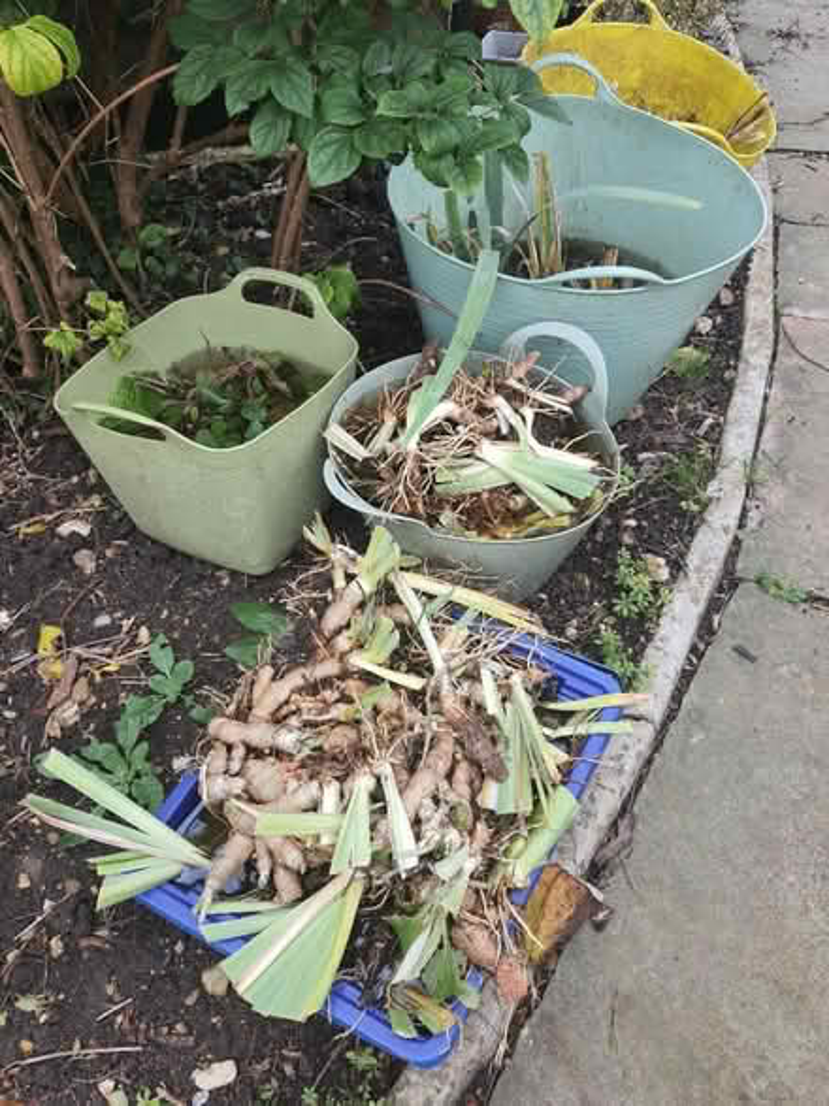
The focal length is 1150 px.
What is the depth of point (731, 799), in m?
1.55
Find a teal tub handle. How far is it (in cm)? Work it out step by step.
Pixel: (605, 274)
Endpoints: (537, 281), (669, 281)
Span in pixels = 669 − 537 = 132 px
Real span ≈ 16.5 cm
Depth = focal length × real span / span in pixels = 1150 × 16.5 / 132 = 143.8 cm
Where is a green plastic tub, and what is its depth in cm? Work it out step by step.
Pixel: (202, 477)
Endpoints: (172, 545), (277, 274)
Span in pixels = √((277 − 172)² + (545 − 274)²) = 291 px
Real span ≈ 38.3 cm
Depth = focal length × real span / span in pixels = 1150 × 38.3 / 291 = 151.4 cm
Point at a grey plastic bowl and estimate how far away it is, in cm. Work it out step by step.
Pixel: (483, 553)
Endpoints: (411, 553), (600, 353)
Span in pixels = √((600 − 411)² + (553 − 353)²) = 275 px
Real span ≈ 34.8 cm
Depth = focal length × real span / span in pixels = 1150 × 34.8 / 275 = 145.5 cm
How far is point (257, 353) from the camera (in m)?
1.64
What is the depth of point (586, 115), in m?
1.75
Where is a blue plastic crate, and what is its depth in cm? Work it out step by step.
Pixel: (349, 993)
Endpoints: (217, 952), (617, 688)
Span in pixels = √((617 − 217)² + (952 − 688)²) = 479 px
Real span ≈ 53.1 cm
Depth = focal length × real span / span in pixels = 1150 × 53.1 / 479 = 127.5 cm
